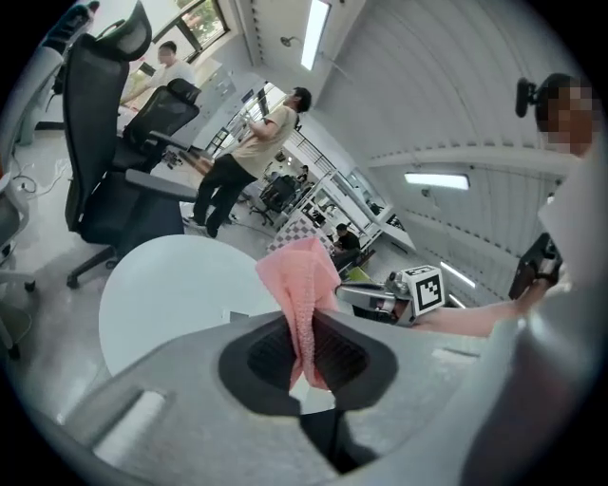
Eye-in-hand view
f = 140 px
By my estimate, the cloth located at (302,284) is 100 mm from the camera.
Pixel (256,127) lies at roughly 883 mm from the camera.
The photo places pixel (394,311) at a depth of 204 mm.
